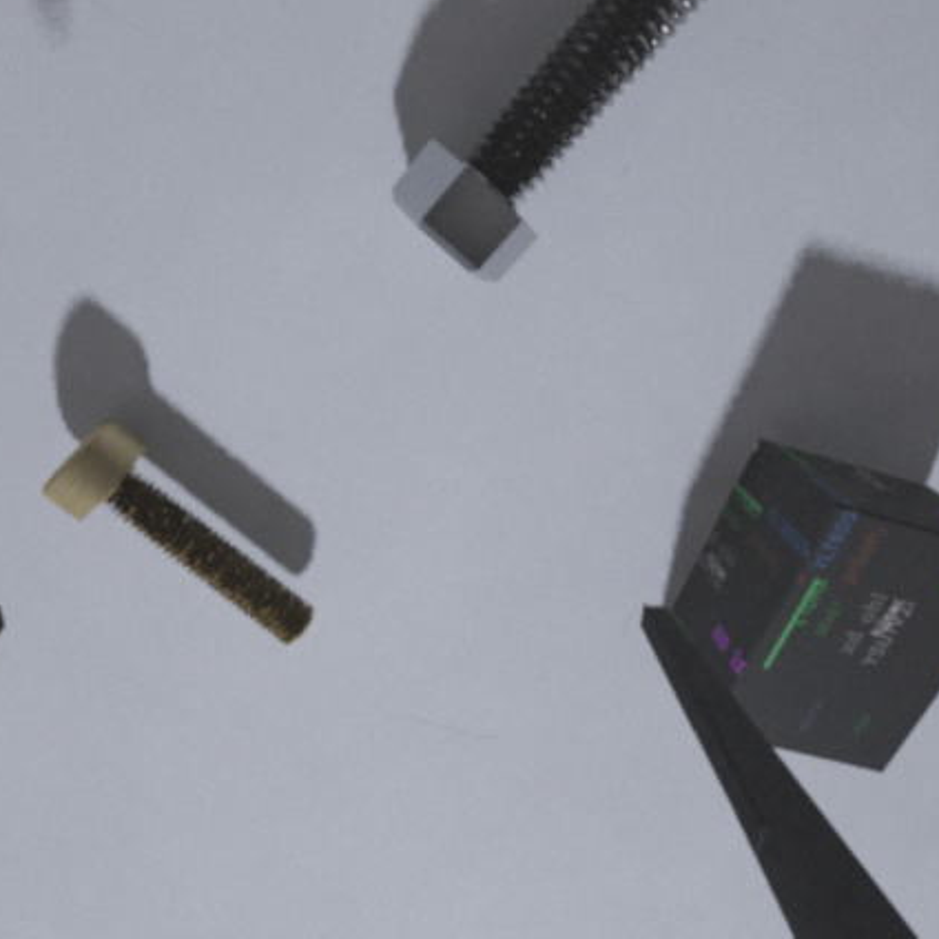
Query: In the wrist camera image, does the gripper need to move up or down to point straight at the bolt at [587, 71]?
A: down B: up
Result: B
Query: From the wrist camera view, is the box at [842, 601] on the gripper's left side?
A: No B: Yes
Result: A
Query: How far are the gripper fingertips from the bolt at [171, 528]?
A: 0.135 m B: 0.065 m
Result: B
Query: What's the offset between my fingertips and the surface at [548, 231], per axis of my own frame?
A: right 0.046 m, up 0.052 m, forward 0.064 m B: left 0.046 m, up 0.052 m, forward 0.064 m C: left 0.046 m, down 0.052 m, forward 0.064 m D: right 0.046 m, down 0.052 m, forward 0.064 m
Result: A
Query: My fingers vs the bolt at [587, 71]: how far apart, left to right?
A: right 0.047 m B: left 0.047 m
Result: A
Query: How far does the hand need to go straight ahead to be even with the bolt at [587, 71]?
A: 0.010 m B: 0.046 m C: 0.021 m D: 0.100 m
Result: B
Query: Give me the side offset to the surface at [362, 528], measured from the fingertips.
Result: Right 0.004 m.
